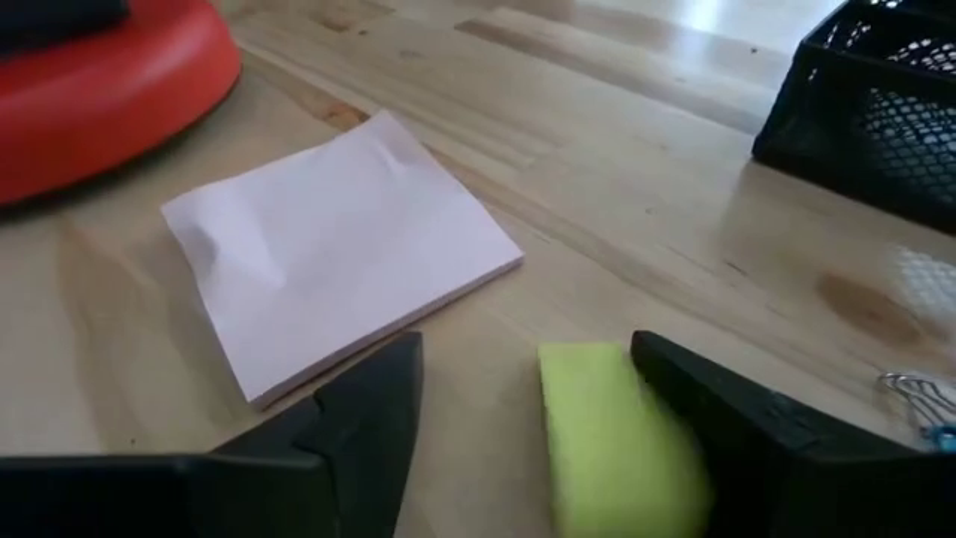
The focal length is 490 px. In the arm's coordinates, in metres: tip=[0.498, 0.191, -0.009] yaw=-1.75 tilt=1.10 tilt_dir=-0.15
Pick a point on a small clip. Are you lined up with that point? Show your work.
Small clip: pixel (919, 395)
Spot straight below the gripper: (534, 351)
Gap right in the picture ~ 0.080 m
Gap up in the picture ~ -0.011 m
Picture right, in the arm's axes = (cos(yaw), sin(yaw)) = (cos(-1.75), sin(-1.75)) = (-0.178, -0.984)
Picture up, in the arm's axes = (-sin(yaw), cos(yaw)) = (0.984, -0.178)
Move = gap right * picture right + gap up * picture up = 0.080 * (-0.178, -0.984) + (-0.011) * (0.984, -0.178) = (-0.025, -0.077) m
Target = tip + move = (0.498, 0.191) + (-0.025, -0.077) = (0.473, 0.114) m
Length of the move = sqrt((-0.025)**2 + (-0.077)**2) = 0.081 m
Lined up (within 0.02 m)? 0.081 >= 0.02, so no
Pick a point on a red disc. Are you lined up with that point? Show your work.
Red disc: pixel (105, 75)
Spot straight below the gripper: (534, 351)
Gap right in the picture ~ -0.127 m
Gap up in the picture ~ 0.084 m
Picture right, in the arm's axes = (cos(yaw), sin(yaw)) = (cos(-1.75), sin(-1.75)) = (-0.178, -0.984)
Picture up, in the arm's axes = (-sin(yaw), cos(yaw)) = (0.984, -0.178)
Move = gap right * picture right + gap up * picture up = -0.127 * (-0.178, -0.984) + 0.084 * (0.984, -0.178) = (0.105, 0.110) m
Target = tip + move = (0.498, 0.191) + (0.105, 0.110) = (0.603, 0.301) m
Length of the move = sqrt(0.105**2 + 0.110**2) = 0.152 m
Lined up (within 0.02 m)? 0.152 >= 0.02, so no
